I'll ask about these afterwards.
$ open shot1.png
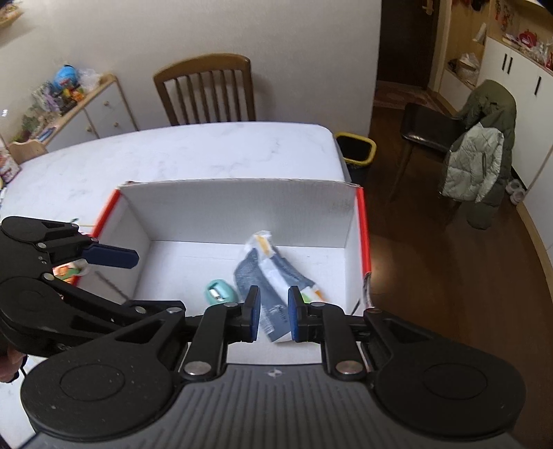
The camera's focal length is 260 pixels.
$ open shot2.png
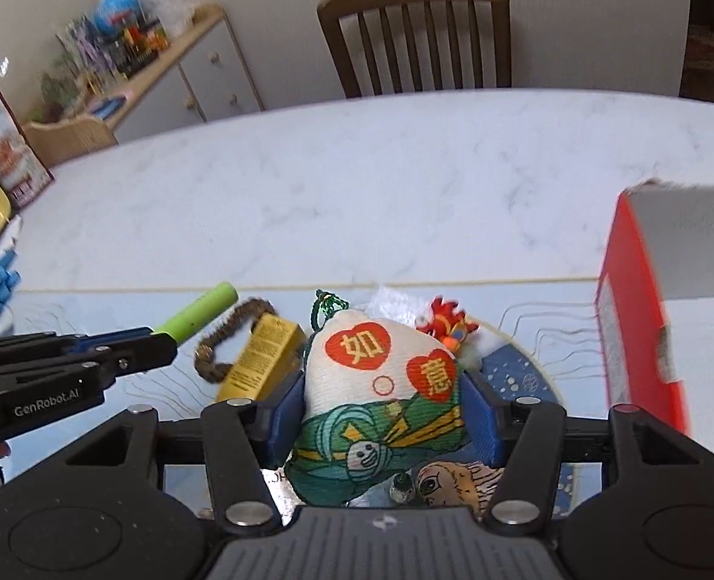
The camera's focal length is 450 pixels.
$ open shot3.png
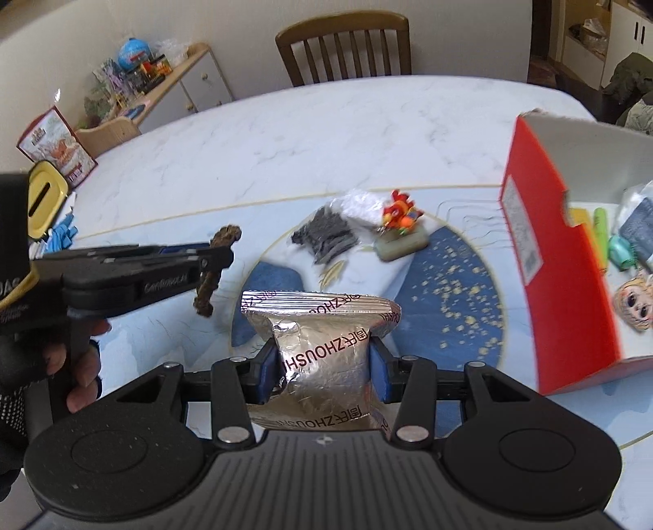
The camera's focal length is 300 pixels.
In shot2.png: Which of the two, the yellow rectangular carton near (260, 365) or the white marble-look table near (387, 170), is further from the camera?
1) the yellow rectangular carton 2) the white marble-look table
2) the white marble-look table
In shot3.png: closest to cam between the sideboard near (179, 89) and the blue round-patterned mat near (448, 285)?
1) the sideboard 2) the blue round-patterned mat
2) the blue round-patterned mat
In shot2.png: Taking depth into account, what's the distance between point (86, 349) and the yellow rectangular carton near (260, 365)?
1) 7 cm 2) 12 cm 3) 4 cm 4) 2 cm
2) 12 cm
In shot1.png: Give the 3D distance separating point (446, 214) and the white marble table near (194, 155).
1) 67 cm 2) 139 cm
2) 139 cm
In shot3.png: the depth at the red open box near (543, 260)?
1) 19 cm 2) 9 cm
1) 19 cm
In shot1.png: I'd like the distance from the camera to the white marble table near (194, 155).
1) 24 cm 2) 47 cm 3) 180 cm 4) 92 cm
2) 47 cm
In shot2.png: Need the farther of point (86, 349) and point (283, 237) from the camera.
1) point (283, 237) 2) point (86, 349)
1) point (283, 237)
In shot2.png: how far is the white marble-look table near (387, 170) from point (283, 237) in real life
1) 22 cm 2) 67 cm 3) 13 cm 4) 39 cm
3) 13 cm
